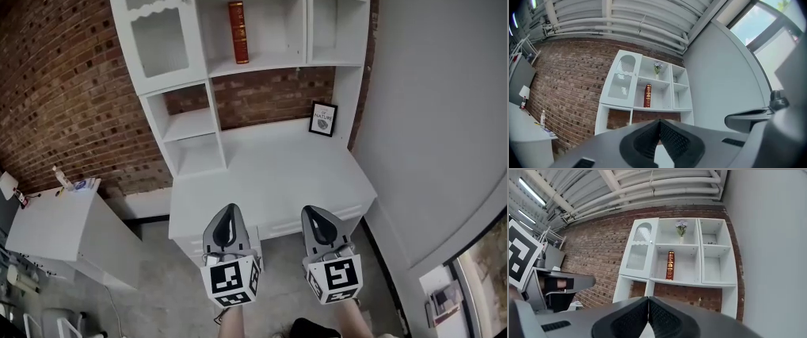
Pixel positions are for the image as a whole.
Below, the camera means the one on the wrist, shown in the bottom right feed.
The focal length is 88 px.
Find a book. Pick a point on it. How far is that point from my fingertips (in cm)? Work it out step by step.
Where the fingertips would meet: pixel (641, 296), depth ≈ 10.7 cm
Book: pixel (669, 264), depth ≈ 76.7 cm
Ahead = object depth - fingertip depth = 76.7 - 10.7 = 66.0 cm
Right of the fingertips ≈ 21.0 cm
Down from the fingertips ≈ 3.3 cm
Total distance = √(ahead² + right² + down²) = √(66.0² + 21.0² + 3.3²) = 69.3 cm
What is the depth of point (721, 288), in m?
0.703
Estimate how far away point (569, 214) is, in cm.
198.8
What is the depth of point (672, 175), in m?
1.131
